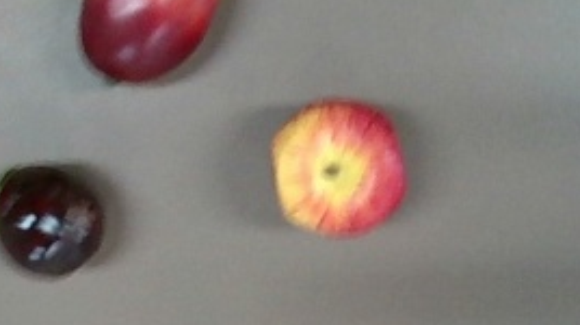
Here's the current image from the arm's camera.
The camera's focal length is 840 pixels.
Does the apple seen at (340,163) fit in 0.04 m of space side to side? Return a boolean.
False
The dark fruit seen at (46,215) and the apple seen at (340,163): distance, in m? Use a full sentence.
In the real scene, the dark fruit seen at (46,215) and the apple seen at (340,163) are separated by 0.152 m, point to point.
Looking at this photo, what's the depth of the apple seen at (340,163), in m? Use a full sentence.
The apple seen at (340,163) is at a depth of 0.407 m.
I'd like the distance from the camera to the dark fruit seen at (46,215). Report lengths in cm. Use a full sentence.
Relative to the camera, the dark fruit seen at (46,215) sits at a depth of 43.1 cm.
